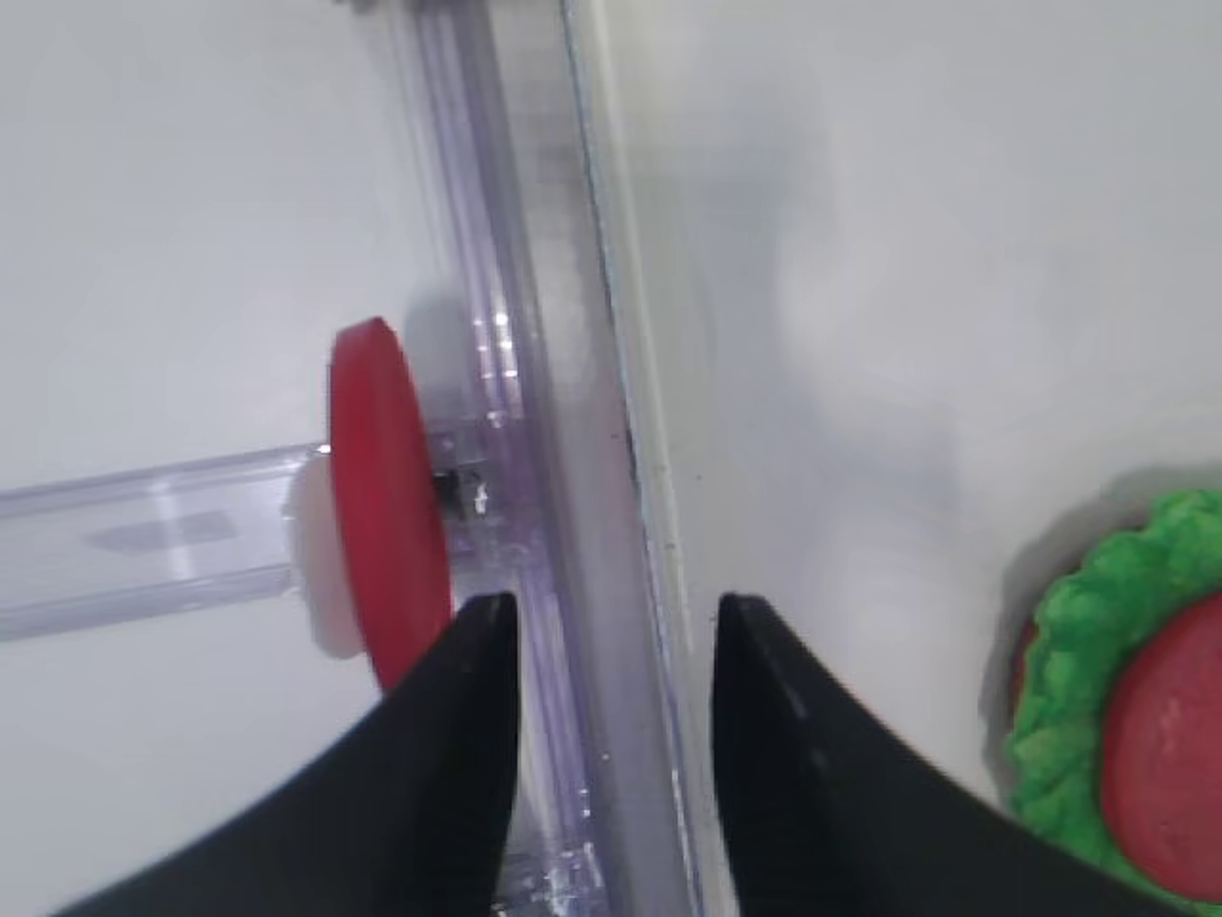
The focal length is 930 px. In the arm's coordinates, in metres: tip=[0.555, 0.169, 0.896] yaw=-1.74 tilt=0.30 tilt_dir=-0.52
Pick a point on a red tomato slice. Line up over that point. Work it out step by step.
Red tomato slice: at (388, 514)
Where the gripper would land: (564, 489)
Gap right in the picture ≈ -0.033 m
Gap up in the picture ≈ 0.011 m (measured in the arm's xy plane; from this camera angle, the point appears below the landing spot)
Picture right, in the arm's axes = (cos(yaw), sin(yaw)) = (cos(-1.74), sin(-1.74)) = (-0.168, -0.986)
Picture up, in the arm's axes = (-sin(yaw), cos(yaw)) = (0.986, -0.168)
Move = gap right × picture right + gap up × picture up = -0.033 × (-0.168, -0.986) + 0.011 × (0.986, -0.168) = (0.016, 0.031) m
Goal = tip + move = (0.555, 0.169) + (0.016, 0.031) = (0.571, 0.200) m
Distance to move = √(0.016² + 0.031²) = 0.035 m
Lined up already (within 0.02 m)? 0.035 ≥ 0.02, so no
